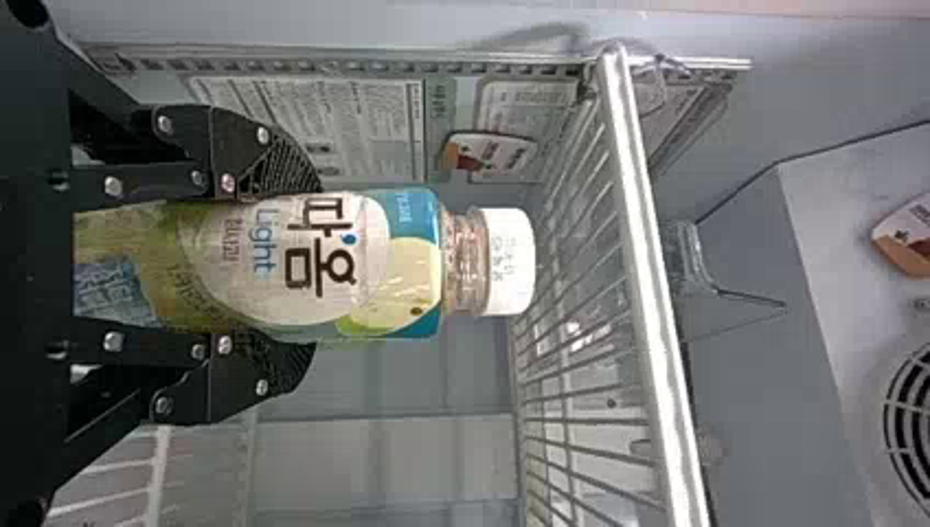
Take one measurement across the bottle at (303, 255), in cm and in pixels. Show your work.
Actual size ≈ 4.7 cm
Edge pixels: (301, 197), (307, 342)
Size in the image = √((307 − 301)² + (342 − 197)²) = 145 px
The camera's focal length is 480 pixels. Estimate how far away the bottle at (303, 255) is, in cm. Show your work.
Depth = focal length × actual size ÷ size in the image = 480 × 4.7 ÷ 145 = 15.6 cm
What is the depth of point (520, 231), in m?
0.162
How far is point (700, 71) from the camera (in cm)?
28.7
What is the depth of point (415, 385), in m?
0.522
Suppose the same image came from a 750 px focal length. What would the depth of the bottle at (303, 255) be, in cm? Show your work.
Depth = focal length × actual size ÷ size in the image = 750 × 4.7 ÷ 145 = 24.3 cm
